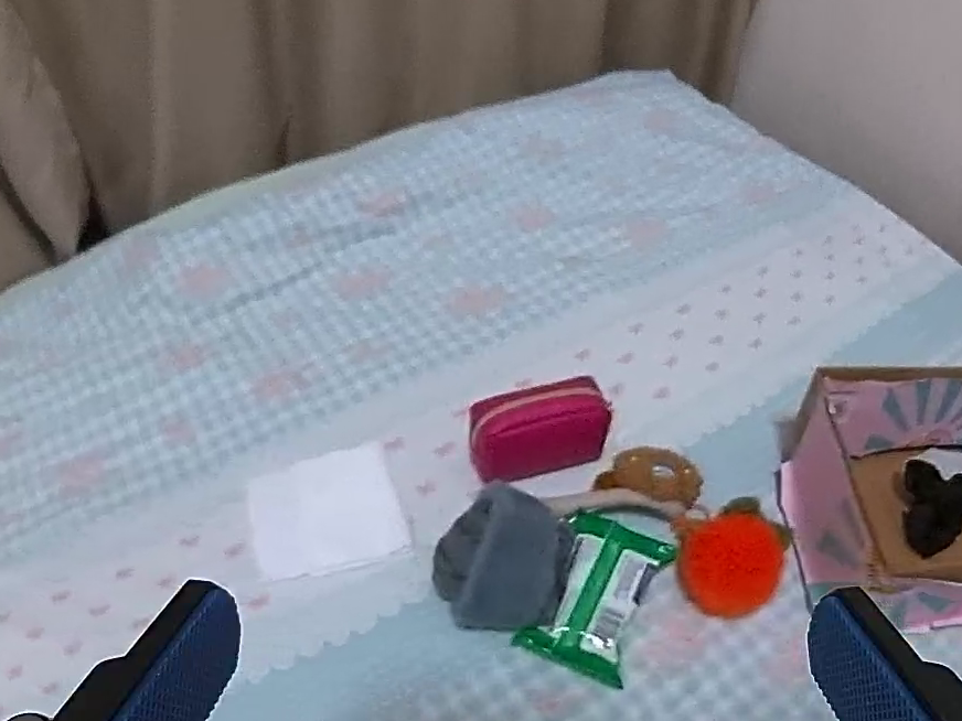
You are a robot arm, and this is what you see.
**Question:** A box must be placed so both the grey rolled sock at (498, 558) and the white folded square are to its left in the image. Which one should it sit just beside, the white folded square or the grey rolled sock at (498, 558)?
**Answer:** the grey rolled sock

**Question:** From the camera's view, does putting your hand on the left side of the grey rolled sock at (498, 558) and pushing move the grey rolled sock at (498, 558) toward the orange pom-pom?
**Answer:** yes

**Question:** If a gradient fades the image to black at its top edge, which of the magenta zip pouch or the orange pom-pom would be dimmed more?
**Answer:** the magenta zip pouch

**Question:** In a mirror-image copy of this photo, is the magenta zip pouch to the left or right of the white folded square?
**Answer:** left

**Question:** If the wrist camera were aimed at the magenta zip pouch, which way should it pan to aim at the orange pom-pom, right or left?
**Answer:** right

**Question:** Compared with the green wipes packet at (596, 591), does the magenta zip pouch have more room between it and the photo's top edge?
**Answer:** no

